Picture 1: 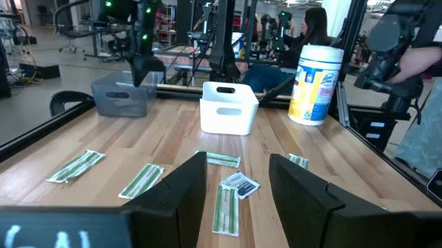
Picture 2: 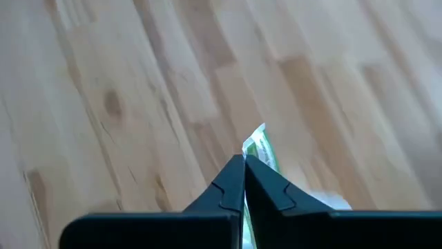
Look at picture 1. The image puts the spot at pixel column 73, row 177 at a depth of 350 millimetres.
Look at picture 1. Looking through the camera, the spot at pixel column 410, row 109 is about 835 millimetres away.
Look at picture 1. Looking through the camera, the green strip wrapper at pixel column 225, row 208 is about 321 millimetres away.
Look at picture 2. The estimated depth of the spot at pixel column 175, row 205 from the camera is 242 millimetres.
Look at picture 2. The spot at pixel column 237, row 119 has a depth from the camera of 256 millimetres.
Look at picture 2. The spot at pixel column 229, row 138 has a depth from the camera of 253 millimetres.
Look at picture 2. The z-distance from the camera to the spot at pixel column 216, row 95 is 259 millimetres.
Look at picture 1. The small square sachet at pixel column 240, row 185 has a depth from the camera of 370 millimetres.
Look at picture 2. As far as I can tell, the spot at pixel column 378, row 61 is 267 millimetres from the camera.
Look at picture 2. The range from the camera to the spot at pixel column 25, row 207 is 239 millimetres.
